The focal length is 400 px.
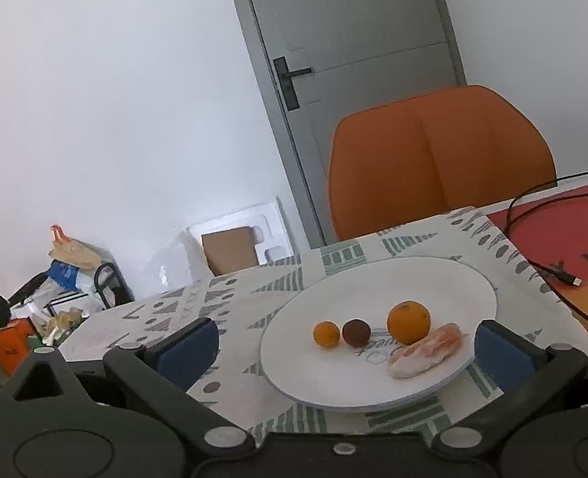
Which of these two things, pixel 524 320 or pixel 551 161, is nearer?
pixel 524 320

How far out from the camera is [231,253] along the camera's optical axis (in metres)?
1.89

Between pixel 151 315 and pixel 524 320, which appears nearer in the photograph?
pixel 524 320

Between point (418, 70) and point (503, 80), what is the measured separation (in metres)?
0.45

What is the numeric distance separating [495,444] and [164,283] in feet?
6.14

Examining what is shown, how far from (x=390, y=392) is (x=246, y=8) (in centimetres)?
171.0

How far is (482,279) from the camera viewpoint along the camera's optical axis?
0.33 metres

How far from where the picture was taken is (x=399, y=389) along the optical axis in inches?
11.43

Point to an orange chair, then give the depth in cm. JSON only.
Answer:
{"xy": [441, 156], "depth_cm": 81.1}

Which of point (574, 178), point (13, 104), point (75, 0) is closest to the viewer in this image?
point (574, 178)

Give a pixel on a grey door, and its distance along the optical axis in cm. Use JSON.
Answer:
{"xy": [355, 16], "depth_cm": 154.5}

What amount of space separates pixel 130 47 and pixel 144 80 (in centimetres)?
18.3

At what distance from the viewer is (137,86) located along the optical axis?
1.70 meters

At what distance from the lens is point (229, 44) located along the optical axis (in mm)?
1622

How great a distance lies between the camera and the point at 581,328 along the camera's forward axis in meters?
0.25

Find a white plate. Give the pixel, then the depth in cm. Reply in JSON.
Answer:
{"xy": [441, 290], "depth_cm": 36.6}

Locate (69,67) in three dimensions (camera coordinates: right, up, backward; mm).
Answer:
(-1165, 837, -1668)

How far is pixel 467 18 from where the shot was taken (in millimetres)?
1340

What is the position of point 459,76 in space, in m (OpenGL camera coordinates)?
(0.737, 0.742, -1.606)

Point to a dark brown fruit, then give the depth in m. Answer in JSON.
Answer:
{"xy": [356, 332], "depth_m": 0.355}

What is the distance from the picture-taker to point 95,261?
6.157 feet

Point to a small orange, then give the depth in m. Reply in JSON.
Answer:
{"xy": [326, 334], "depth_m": 0.364}
